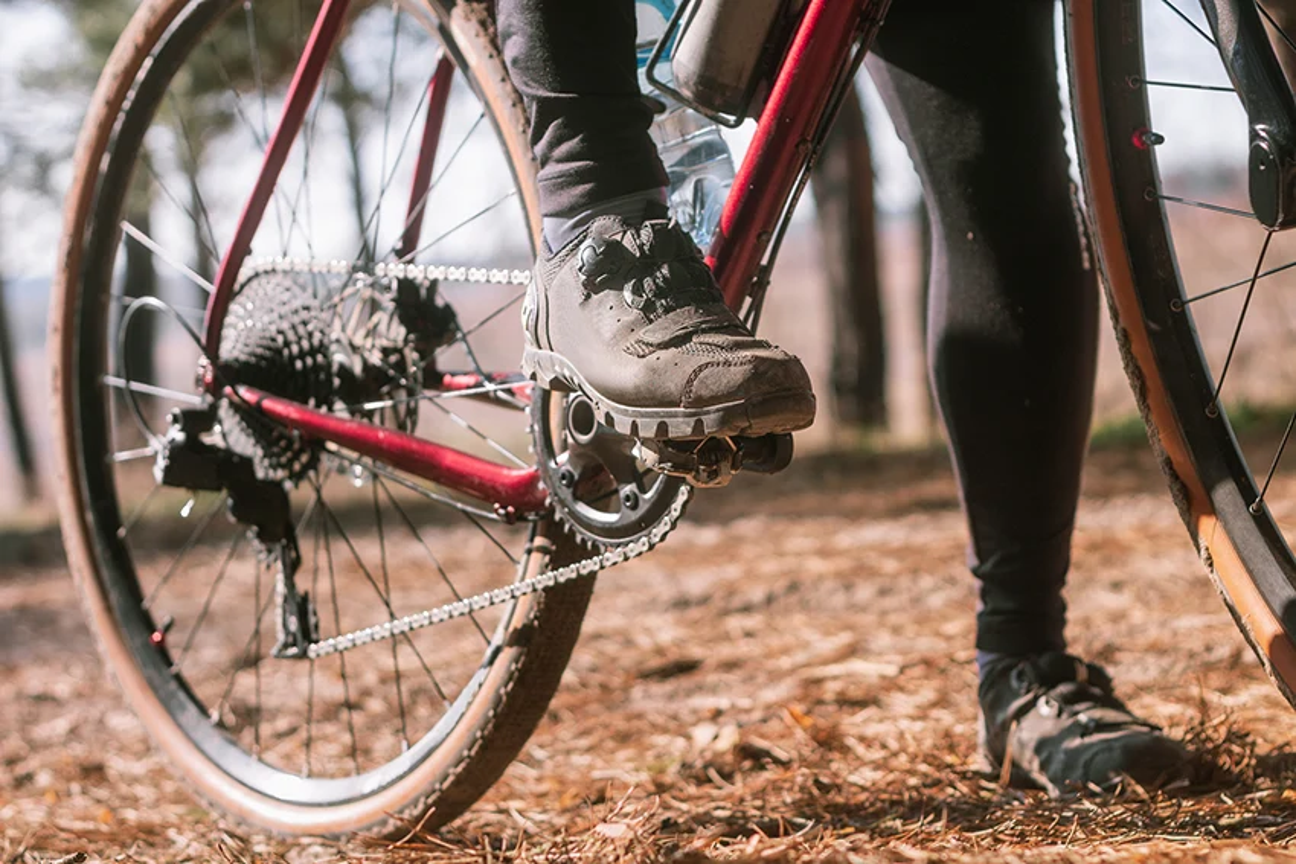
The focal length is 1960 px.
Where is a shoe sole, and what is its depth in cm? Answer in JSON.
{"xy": [677, 418], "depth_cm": 135.8}
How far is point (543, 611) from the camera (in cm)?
158.4
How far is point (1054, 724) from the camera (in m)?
1.66
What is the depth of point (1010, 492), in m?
1.69
